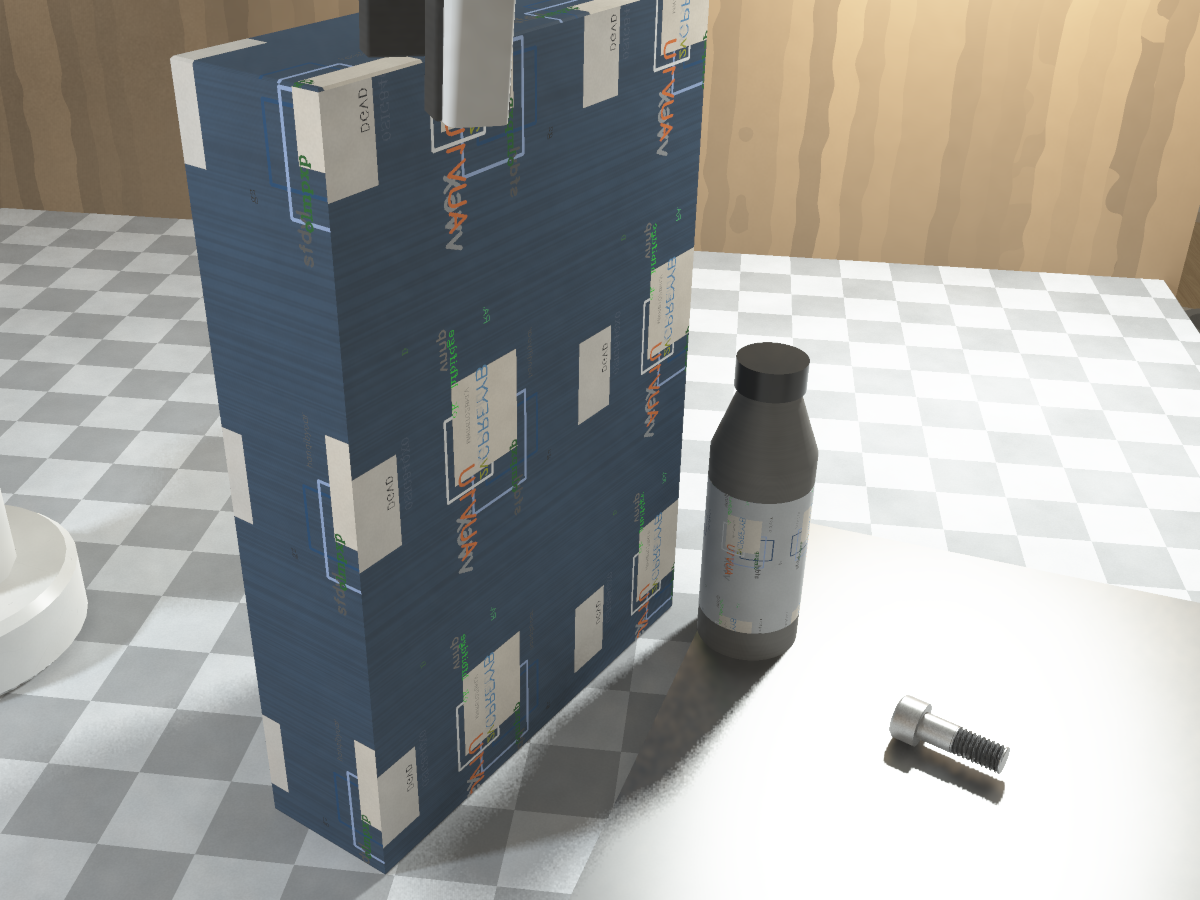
The camera is separated from the box seen at (444, 387) by 41.5 cm.
The camera is separated from the bottle seen at (758, 507) by 54.2 cm.
The camera is separated from pixel (314, 302) by 36.6 cm.
The camera is separated from the bolt seen at (944, 734) by 52.4 cm.
The camera is separated from pixel (435, 857) by 48.2 cm.
The camera is separated from pixel (365, 714) by 43.8 cm.
Pixel (547, 569) lies at roughly 50.6 cm from the camera.
Measured from the camera, pixel (663, 227) is 50.2 cm away.
